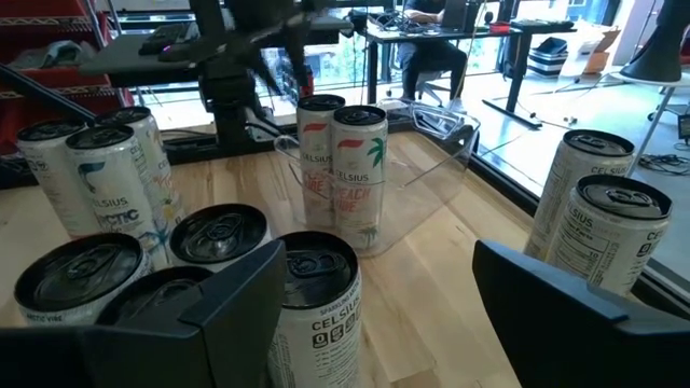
**From the end effector's own viewpoint, up or down to point at the black-topped soda can at pixel (x=76, y=279)?**
down

**left or right for the black-topped soda can at pixel (x=76, y=279)**
left

**Work out how far the black-topped soda can at pixel (x=76, y=279) is from the camera's viewpoint. Give it in mm. Just the number.**
171

